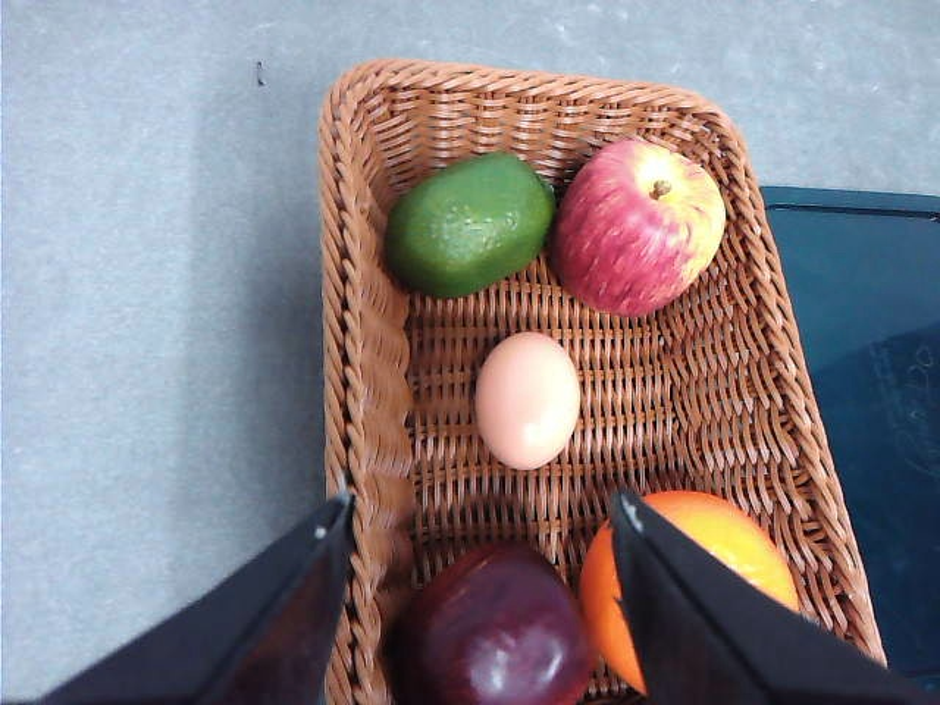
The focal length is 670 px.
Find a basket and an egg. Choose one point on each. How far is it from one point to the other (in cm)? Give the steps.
Basket: at (369, 382), depth ≈ 24.7 cm
Egg: at (528, 398), depth ≈ 26.7 cm
Difference across the image ≈ 6.0 cm
Depth difference = 26.7 - 24.7 = 2.0 cm
Straight-line distance = √(difference across the image² + depth difference²) = √(6.0² + 2.0²) = 6.3 cm
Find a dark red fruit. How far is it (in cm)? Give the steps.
Position in the image: (492, 633)
Edges: (391, 623), (585, 623)
Apparent size = 585 - 391 = 194 px
Physical size ≈ 6.7 cm
Depth = focal length × physical size / apparent size = 670 × 6.7 / 194 = 23.1 cm
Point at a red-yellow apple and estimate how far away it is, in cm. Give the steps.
Position in the image: (639, 226)
Edges: (600, 310), (673, 151)
Apparent size = √((673 - 600)² + (310 - 151)²) = 175 px
Physical size ≈ 7.6 cm
Depth = focal length × physical size / apparent size = 670 × 7.6 / 175 = 29.1 cm
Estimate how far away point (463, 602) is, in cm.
21.8
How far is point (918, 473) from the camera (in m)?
0.350
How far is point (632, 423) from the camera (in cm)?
31.5
